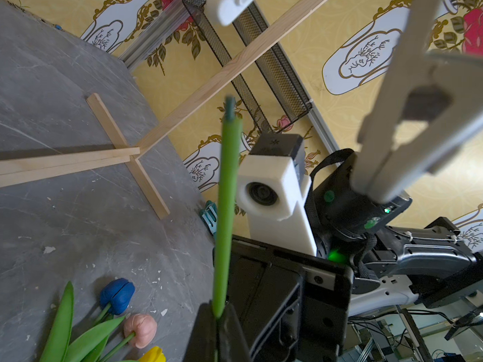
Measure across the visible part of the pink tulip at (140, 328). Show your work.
True span ≈ 4.1 cm
Edges: (130, 316), (150, 341)
Span in pixels = √((150 - 130)² + (341 - 316)²) = 32 px
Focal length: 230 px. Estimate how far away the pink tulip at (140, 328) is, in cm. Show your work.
Depth = focal length × true span / span in pixels = 230 × 4.1 / 32 = 29.5 cm
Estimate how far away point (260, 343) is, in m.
0.138
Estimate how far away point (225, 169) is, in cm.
6.4
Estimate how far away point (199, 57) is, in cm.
72.8
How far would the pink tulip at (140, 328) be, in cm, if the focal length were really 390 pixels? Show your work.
Depth = focal length × true span / span in pixels = 390 × 4.1 / 32 = 50.0 cm
